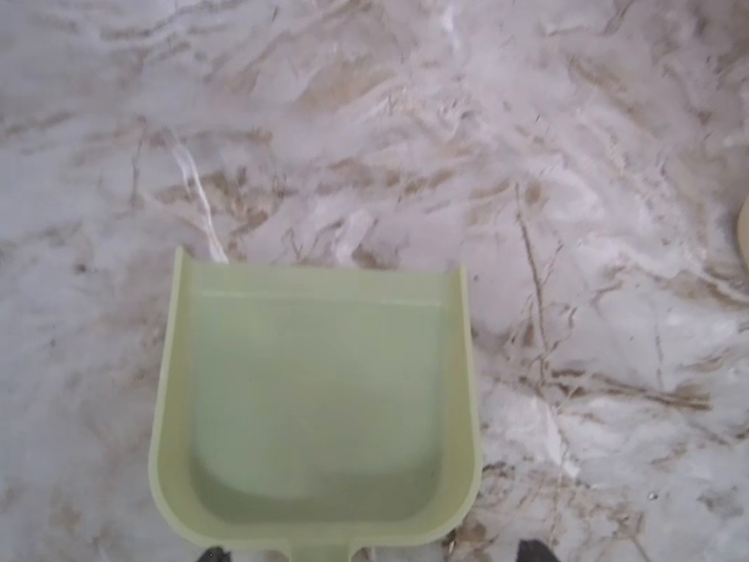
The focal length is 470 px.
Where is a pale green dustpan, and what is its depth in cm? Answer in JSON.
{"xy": [313, 403], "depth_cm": 20.0}
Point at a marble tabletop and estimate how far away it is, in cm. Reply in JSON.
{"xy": [0, 301], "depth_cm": 19.9}
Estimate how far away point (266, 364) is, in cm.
20.4
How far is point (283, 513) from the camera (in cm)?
18.3
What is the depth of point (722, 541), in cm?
20.1
